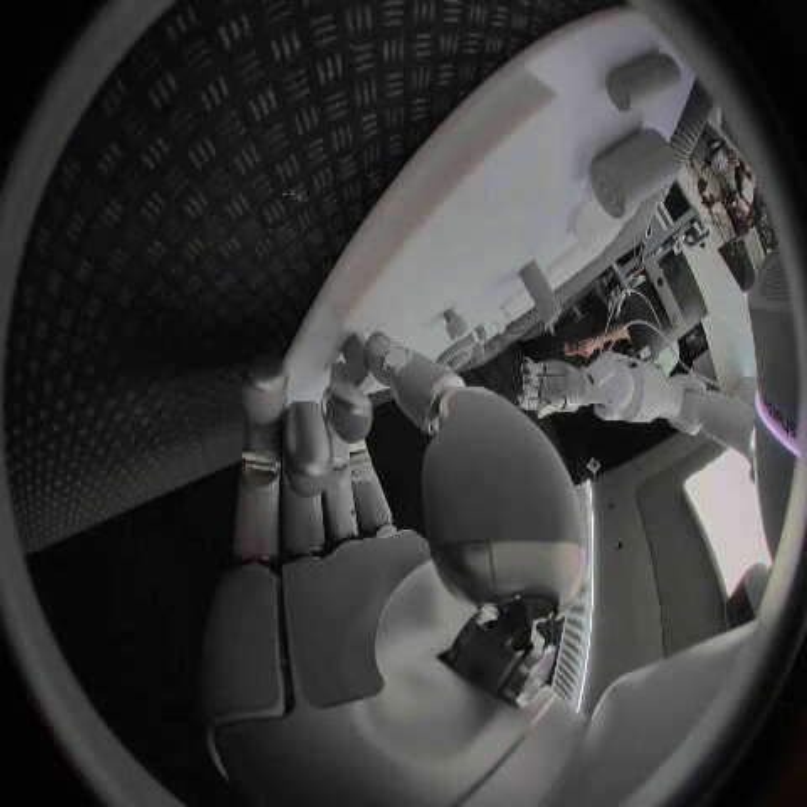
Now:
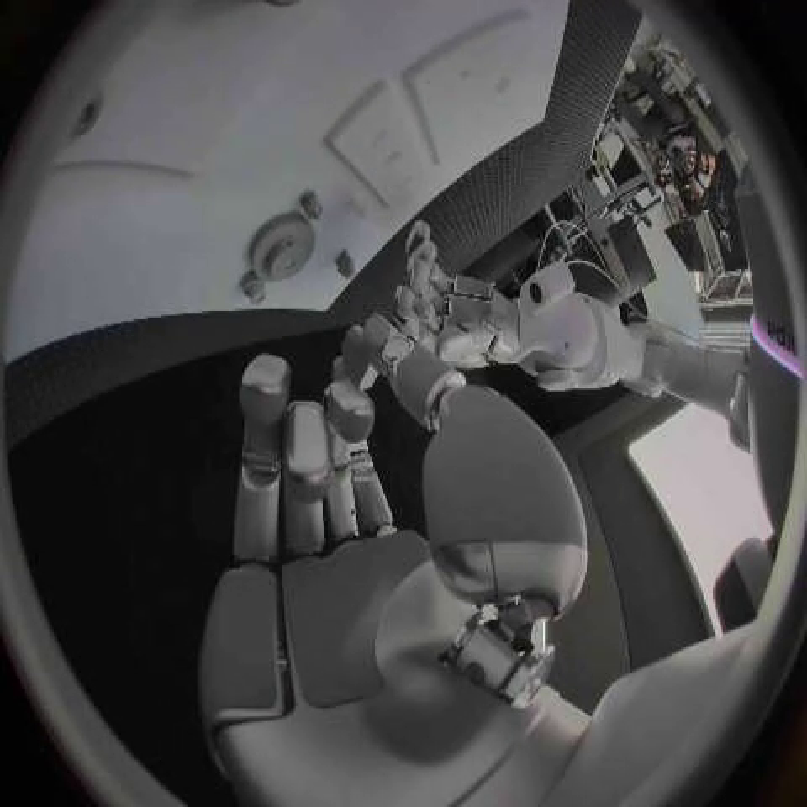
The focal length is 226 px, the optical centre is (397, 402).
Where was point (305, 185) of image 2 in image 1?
[481, 322]
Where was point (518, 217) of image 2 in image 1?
[585, 283]
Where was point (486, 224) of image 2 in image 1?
[562, 296]
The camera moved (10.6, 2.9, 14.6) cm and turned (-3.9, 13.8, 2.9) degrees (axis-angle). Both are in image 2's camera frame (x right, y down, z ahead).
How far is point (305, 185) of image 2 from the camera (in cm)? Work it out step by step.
Match in image 1: (481, 322)
Lens distortion: too large to triangulate
Estimated depth: about 13.5 cm
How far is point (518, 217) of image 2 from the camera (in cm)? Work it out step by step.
Match in image 1: (585, 283)
Lens distortion: too large to triangulate
Estimated depth: about 45.5 cm
